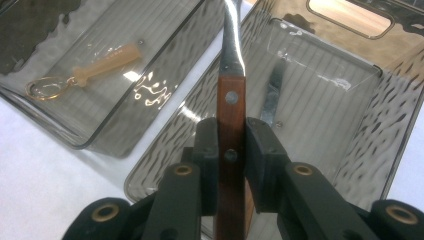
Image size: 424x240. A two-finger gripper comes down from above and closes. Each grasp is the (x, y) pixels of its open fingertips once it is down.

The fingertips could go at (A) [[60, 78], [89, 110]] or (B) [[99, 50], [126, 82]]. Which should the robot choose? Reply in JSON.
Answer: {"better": "B", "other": "slips"}

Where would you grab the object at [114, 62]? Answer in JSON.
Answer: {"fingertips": [[99, 57], [110, 80]]}

